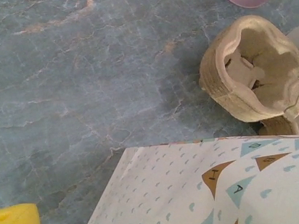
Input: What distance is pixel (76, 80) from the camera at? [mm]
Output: 318 mm
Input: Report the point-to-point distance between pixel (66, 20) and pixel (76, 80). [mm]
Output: 74 mm
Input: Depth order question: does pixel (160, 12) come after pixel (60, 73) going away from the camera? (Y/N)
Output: Y
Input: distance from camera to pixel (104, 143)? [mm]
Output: 319 mm
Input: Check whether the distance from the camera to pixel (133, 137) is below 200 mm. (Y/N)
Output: N
